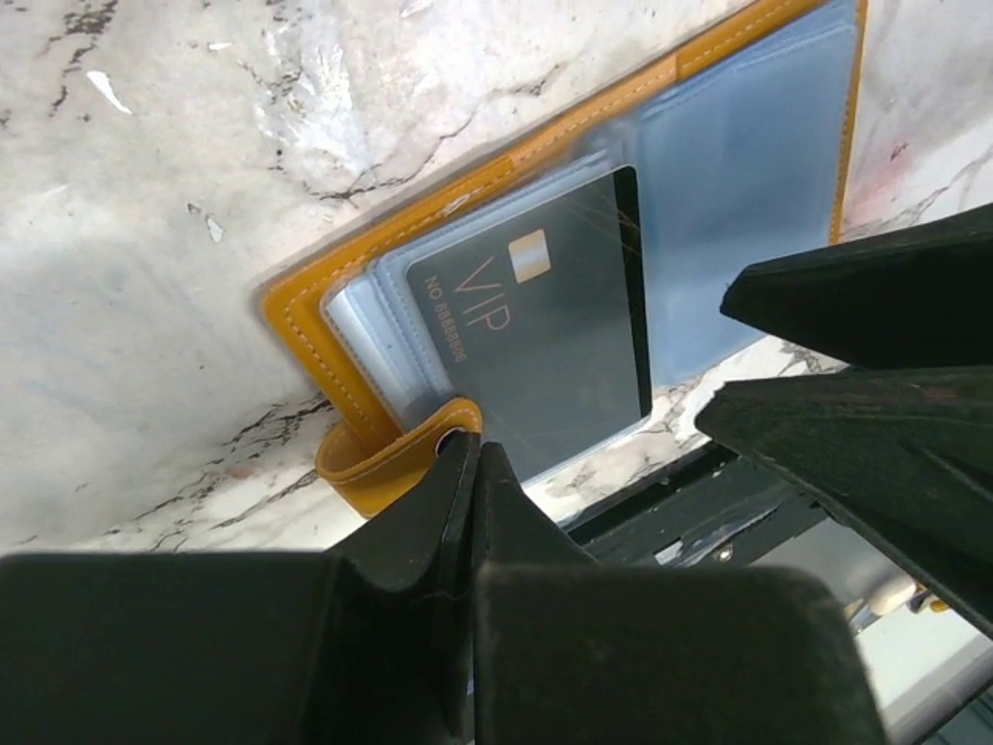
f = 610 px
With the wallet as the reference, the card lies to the left in the picture.
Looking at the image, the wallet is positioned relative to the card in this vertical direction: up.
